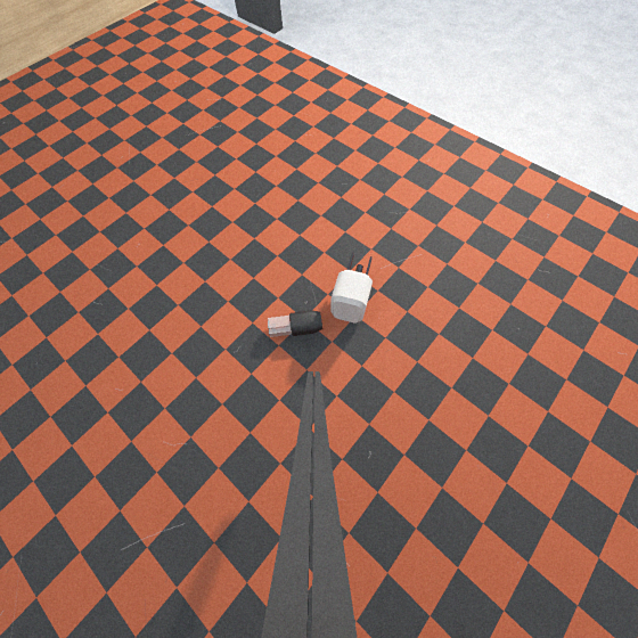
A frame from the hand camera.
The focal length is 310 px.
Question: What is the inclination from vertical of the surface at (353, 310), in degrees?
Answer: 1

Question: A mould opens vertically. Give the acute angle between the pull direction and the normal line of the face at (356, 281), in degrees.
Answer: 1

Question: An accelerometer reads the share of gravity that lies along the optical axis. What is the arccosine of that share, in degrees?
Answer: 23

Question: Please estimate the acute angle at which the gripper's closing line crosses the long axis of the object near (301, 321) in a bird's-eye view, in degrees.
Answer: 8

